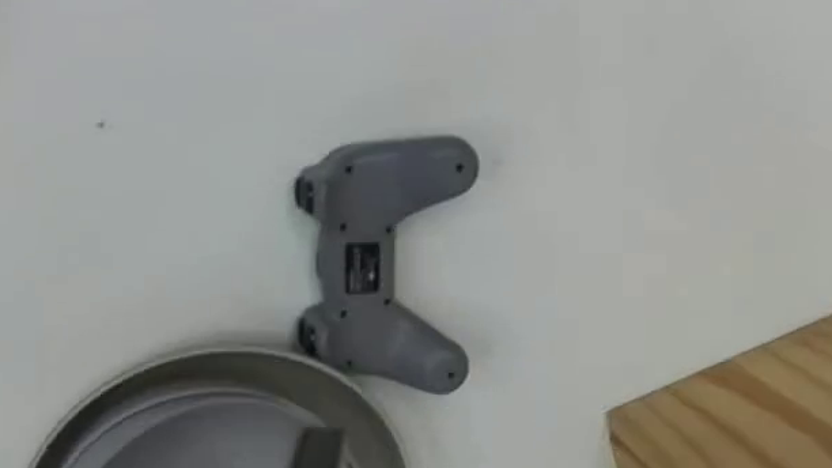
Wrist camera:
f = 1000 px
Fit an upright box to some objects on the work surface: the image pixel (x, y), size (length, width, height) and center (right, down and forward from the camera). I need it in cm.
- gray game controller: [359, 195], [13.8, 8.9, 4.9], [-2.0, 1.5, 56.0] cm

